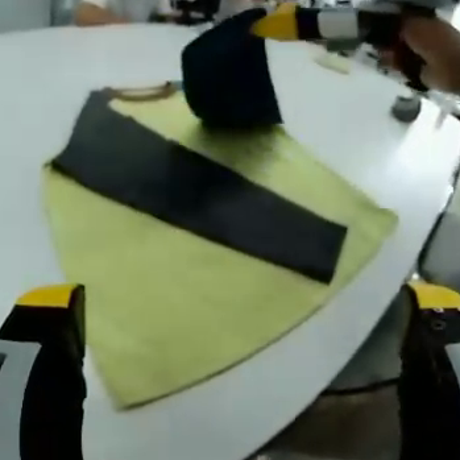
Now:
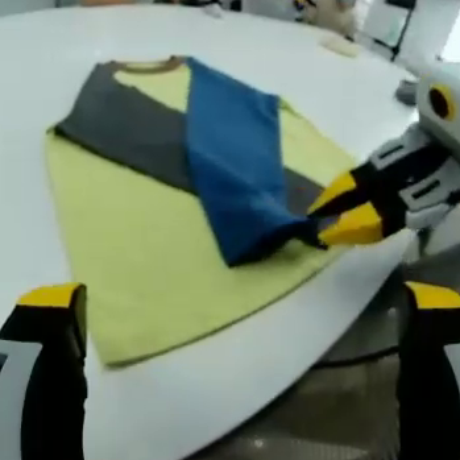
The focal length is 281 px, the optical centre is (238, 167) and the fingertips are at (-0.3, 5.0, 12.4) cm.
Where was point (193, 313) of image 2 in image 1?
[201, 351]
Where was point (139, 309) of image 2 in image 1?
[148, 349]
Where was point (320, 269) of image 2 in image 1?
[323, 303]
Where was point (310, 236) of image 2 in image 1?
[311, 270]
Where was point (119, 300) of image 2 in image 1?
[128, 341]
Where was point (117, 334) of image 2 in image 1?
[128, 374]
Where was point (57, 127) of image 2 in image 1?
[54, 161]
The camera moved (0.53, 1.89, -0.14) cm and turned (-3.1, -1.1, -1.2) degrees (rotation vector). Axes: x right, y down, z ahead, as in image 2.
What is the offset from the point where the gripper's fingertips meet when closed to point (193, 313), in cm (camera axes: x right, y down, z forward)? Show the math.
In image 1: (201, 351)
Lens distortion: too large to triangulate
Estimated depth ≈ 16.9 cm
Right of the camera ≈ -3.1 cm
Down from the camera ≈ 9.8 cm
From the fingertips = (right, down, depth) − fingertips = (-3.1, 9.8, 16.9) − (-0.3, 5.0, 12.4) = (-2.8, 4.8, 4.5) cm
Between the fingers? no
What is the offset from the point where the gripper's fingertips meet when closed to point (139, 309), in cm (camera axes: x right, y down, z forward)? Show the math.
In image 1: (148, 349)
Lens distortion: too large to triangulate
Estimated depth ≈ 16.0 cm
Right of the camera ≈ -6.6 cm
Down from the camera ≈ 9.4 cm
From the fingertips = (right, down, depth) − fingertips = (-6.6, 9.4, 16.0) − (-0.3, 5.0, 12.4) = (-6.3, 4.4, 3.6) cm
Between the fingers? no
